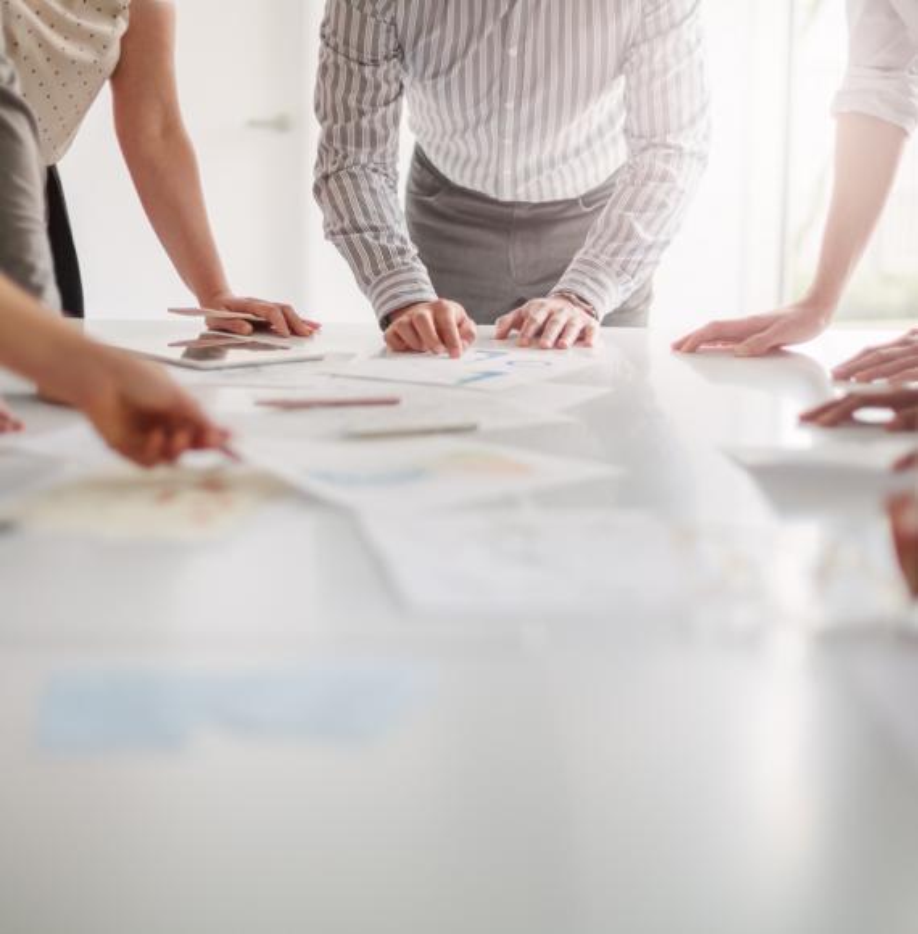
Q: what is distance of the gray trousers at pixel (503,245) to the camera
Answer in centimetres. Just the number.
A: 309.7
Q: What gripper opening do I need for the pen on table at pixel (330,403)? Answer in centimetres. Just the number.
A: 1.0
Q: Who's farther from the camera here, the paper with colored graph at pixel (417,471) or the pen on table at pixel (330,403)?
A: pen on table
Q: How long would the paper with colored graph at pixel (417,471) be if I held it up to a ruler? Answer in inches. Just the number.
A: 11.6
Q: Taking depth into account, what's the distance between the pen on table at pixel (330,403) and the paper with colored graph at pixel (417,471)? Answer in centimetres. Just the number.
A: 33.7
